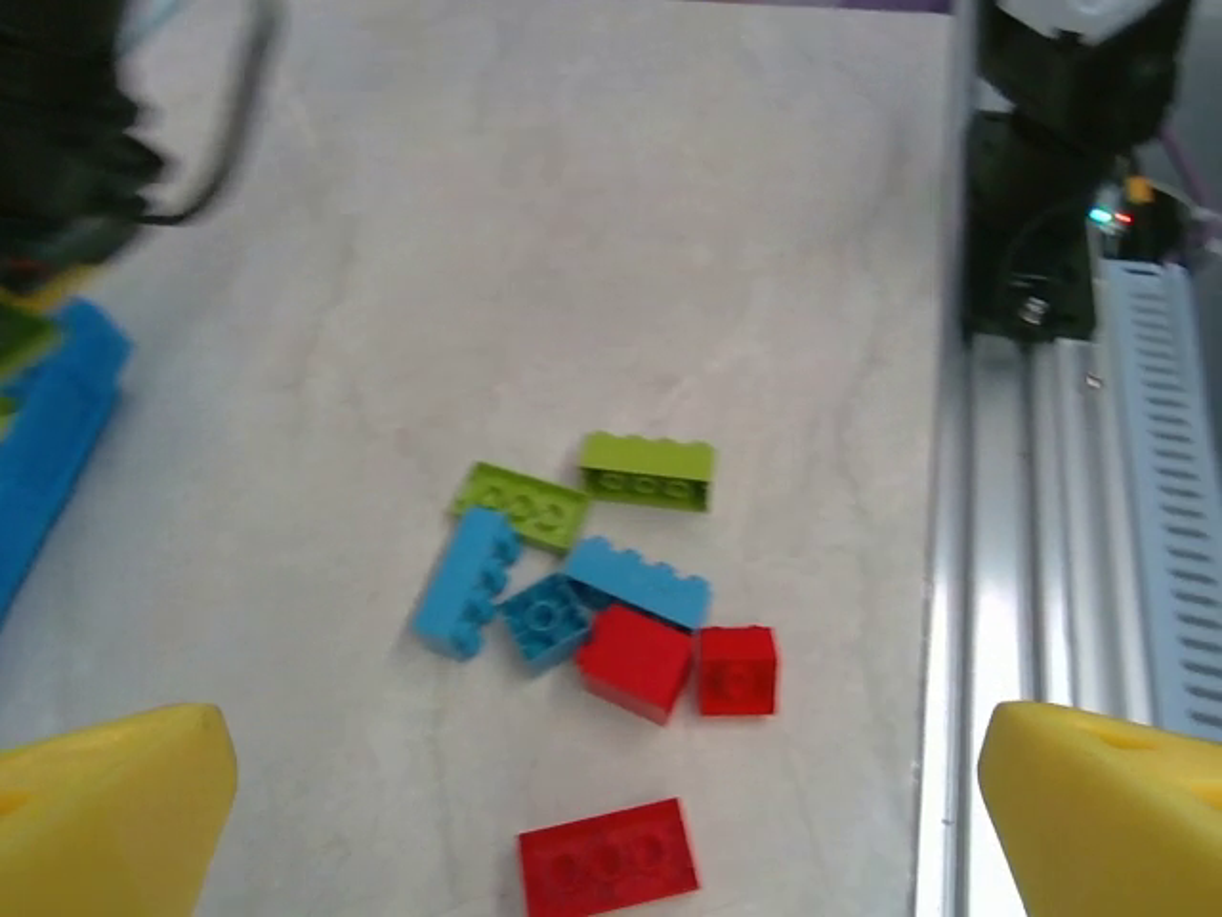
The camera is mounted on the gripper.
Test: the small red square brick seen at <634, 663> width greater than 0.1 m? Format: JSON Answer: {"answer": false}
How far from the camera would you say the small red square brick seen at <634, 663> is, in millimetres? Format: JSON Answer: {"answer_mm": 304}
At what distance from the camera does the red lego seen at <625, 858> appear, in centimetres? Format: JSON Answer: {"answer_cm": 27.5}
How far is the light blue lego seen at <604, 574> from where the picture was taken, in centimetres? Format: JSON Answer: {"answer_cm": 32.7}
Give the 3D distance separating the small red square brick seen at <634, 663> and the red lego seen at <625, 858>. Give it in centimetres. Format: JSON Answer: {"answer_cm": 7.1}
